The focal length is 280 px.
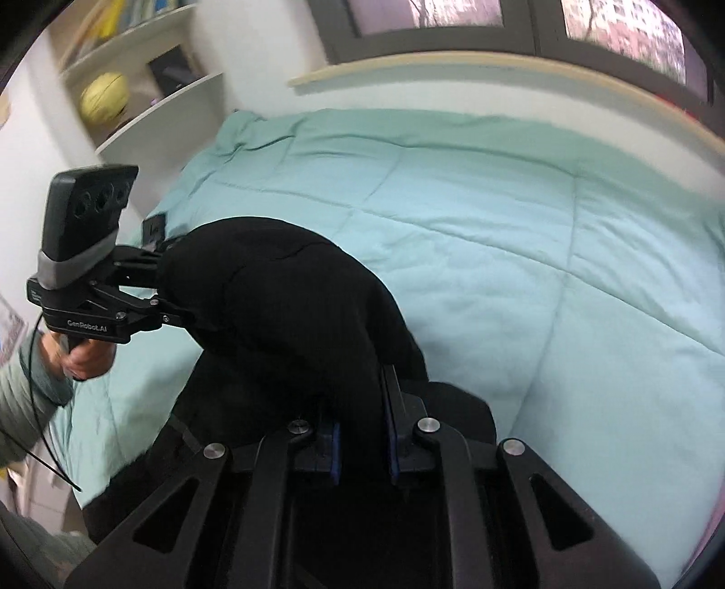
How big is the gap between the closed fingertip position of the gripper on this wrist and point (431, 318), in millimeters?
199

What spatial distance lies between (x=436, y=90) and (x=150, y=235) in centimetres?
81.1

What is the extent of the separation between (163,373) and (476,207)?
22.05 inches

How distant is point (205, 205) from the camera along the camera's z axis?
67.7cm

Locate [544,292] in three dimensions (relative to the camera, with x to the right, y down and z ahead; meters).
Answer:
(0.223, -0.013, 0.286)

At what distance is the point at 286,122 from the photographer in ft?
2.33

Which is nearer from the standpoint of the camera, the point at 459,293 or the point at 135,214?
the point at 459,293

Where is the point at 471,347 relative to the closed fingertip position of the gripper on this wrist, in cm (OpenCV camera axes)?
(11.6, 1.0, 14.9)

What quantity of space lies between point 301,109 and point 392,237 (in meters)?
0.65

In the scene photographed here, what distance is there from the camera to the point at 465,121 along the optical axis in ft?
1.52

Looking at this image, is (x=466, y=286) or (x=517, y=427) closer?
(x=517, y=427)

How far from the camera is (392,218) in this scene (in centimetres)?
42.4

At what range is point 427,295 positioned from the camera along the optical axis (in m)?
0.33

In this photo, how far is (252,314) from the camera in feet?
0.30

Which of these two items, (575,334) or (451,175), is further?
(451,175)

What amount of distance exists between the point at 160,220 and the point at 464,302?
779 millimetres

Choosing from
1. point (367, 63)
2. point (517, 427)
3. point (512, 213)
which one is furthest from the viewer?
point (367, 63)

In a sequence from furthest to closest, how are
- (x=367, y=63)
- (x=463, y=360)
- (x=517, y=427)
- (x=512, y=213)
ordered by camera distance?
1. (x=367, y=63)
2. (x=512, y=213)
3. (x=463, y=360)
4. (x=517, y=427)

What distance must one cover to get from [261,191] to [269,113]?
0.46 metres

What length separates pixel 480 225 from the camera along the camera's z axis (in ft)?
1.22

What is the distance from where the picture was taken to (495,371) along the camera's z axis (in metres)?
0.26

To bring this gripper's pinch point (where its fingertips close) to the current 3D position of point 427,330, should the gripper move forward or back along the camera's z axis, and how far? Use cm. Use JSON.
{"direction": "forward", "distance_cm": 17.5}

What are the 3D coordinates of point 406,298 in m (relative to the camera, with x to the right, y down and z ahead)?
(0.055, -0.006, 0.334)

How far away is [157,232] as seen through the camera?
601mm

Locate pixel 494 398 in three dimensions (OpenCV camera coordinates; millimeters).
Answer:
(131, 94, 241)

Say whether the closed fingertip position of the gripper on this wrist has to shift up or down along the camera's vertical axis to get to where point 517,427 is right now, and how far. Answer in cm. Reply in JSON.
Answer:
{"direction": "down", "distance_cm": 8.2}

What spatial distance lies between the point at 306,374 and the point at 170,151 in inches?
50.28
